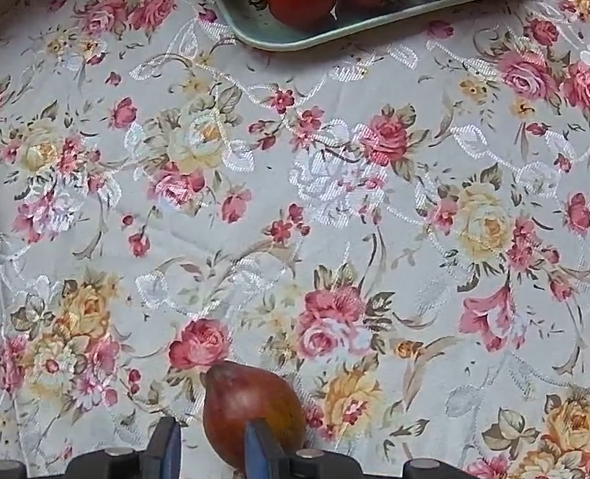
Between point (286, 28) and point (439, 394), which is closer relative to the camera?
point (439, 394)

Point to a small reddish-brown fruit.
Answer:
(241,410)

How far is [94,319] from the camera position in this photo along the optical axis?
200mm

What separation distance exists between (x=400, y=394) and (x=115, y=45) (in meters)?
0.21

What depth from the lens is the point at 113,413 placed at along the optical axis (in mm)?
187

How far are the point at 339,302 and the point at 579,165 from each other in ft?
0.40

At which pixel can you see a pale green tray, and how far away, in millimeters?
(340, 32), 218 millimeters

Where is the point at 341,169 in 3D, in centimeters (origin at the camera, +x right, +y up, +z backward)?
(1.9, 2.8, -21.0)

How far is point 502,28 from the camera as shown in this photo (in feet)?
0.73

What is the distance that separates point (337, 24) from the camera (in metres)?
0.23

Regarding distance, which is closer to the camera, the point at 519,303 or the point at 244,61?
the point at 519,303

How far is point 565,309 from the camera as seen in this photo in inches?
7.35

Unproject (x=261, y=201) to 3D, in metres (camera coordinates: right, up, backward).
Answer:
(-0.013, 0.015, -0.208)

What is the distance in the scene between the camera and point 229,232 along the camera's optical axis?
0.20 m

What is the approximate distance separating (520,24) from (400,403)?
0.18 metres

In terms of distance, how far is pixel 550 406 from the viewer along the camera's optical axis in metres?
0.18

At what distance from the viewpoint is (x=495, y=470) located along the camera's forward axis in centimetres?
17.2

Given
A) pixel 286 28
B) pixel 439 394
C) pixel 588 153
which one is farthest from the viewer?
pixel 286 28

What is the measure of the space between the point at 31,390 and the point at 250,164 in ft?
0.44
